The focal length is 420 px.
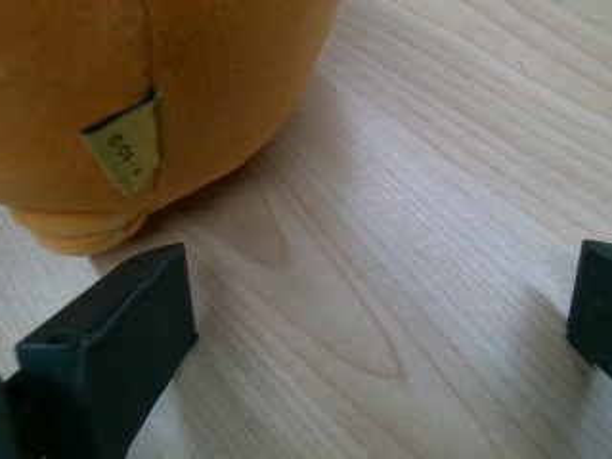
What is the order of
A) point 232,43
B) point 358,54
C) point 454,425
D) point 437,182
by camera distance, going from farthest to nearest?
point 358,54 > point 437,182 > point 454,425 > point 232,43

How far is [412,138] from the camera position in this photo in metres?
0.122

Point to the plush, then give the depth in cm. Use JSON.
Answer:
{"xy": [83, 87], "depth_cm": 5.8}

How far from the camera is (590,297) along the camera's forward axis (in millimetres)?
74

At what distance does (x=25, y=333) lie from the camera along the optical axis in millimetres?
106

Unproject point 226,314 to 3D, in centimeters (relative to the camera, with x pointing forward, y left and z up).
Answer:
(10.3, 1.9, -2.1)

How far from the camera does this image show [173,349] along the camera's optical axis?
80 mm

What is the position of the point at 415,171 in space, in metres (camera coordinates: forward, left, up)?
(0.117, -0.032, 0.017)

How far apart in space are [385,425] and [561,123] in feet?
0.335

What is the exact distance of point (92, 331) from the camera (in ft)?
0.197

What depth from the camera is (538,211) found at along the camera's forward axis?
10.8 cm

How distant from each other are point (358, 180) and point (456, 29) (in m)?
0.074

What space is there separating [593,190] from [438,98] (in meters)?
0.053

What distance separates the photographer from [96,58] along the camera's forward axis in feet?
0.180

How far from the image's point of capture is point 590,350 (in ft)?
0.264

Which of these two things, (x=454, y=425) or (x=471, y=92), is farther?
(x=471, y=92)

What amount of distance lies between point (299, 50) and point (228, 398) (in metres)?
0.074

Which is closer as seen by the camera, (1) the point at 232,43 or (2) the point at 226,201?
(1) the point at 232,43
